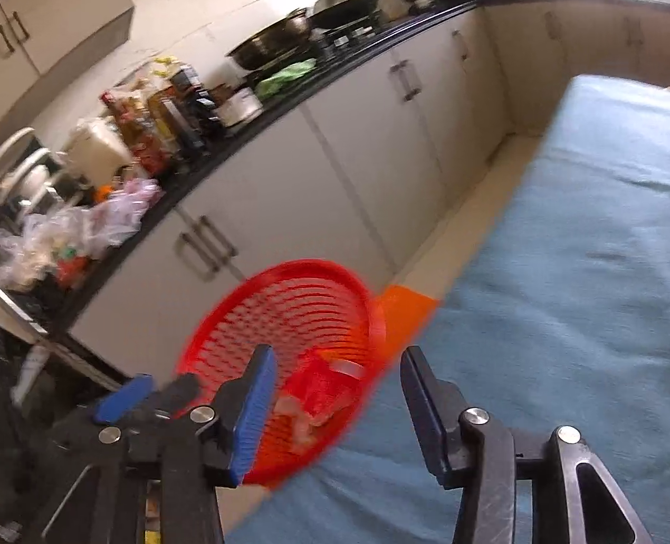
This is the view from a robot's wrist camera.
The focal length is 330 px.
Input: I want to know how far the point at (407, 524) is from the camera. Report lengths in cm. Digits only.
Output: 12.5
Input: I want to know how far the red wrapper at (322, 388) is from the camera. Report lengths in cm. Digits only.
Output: 34.9
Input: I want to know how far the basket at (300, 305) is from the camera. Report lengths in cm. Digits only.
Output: 33.1
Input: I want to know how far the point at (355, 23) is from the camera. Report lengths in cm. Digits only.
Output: 96.0
